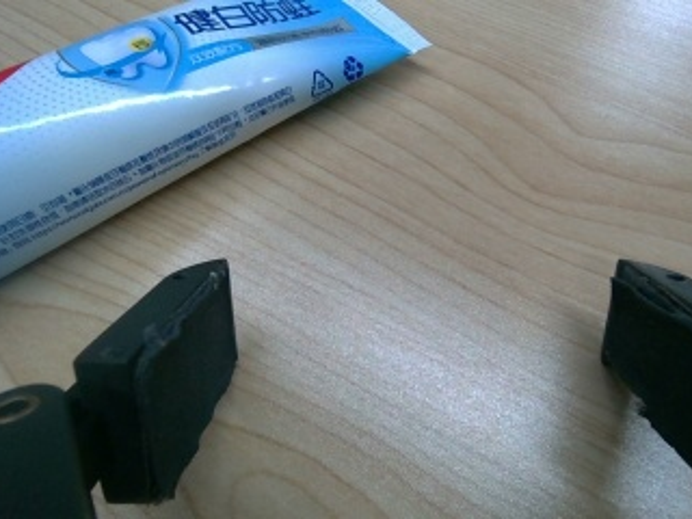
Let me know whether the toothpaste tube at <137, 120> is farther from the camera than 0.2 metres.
No.
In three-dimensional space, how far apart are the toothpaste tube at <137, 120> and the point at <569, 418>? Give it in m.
0.114
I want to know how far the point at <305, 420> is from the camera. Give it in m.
0.098
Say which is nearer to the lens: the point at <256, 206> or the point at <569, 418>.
point at <569, 418>
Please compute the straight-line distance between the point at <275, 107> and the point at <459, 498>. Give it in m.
0.100
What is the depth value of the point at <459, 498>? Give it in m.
0.089
